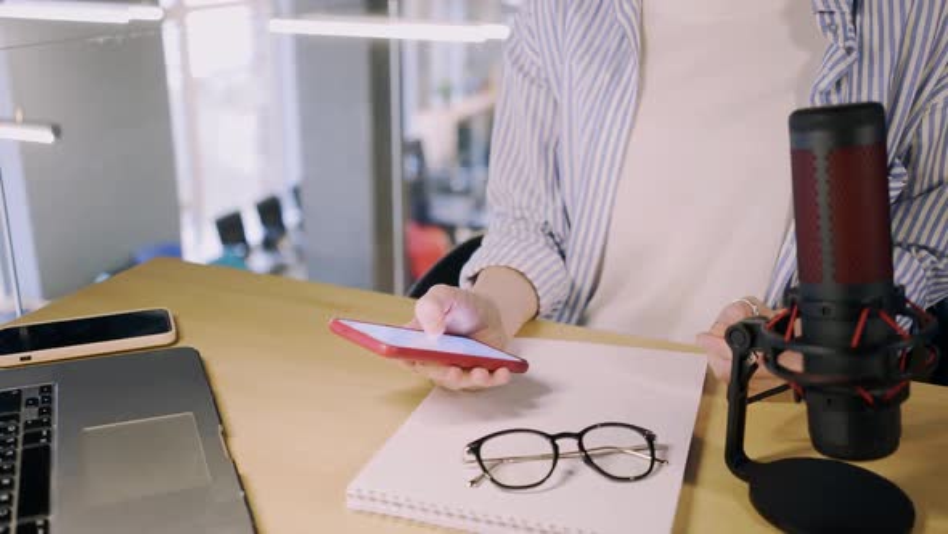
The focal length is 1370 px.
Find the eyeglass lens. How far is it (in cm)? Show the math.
Location: (518, 459)
Endpoints: (481, 457), (555, 459)
Size in the image = √((555 - 481)² + (459 - 457)²) = 74 px
Actual size ≈ 4.9 cm
Depth = focal length · actual size / size in the image = 1370 · 4.9 / 74 = 90.7 cm
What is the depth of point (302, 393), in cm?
104.2
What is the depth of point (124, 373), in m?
1.064
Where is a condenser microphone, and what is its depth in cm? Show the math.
Location: (847, 280)
Endpoints: (834, 106), (857, 457)
Size in the image = √((857 - 834)² + (457 - 106)²) = 352 px
Actual size ≈ 20.6 cm
Depth = focal length · actual size / size in the image = 1370 · 20.6 / 352 = 80.2 cm
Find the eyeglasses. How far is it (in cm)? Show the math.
Location: (545, 452)
Endpoints: (465, 460), (654, 449)
Size in the image = √((654 - 465)² + (460 - 449)²) = 189 px
Actual size ≈ 12.7 cm
Depth = focal length · actual size / size in the image = 1370 · 12.7 / 189 = 92.1 cm
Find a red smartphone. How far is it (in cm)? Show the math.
Location: (426, 346)
Endpoints: (330, 327), (529, 365)
Size in the image = √((529 - 330)² + (365 - 327)²) = 203 px
Actual size ≈ 14.5 cm
Depth = focal length · actual size / size in the image = 1370 · 14.5 / 203 = 97.9 cm
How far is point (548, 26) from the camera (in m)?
1.285
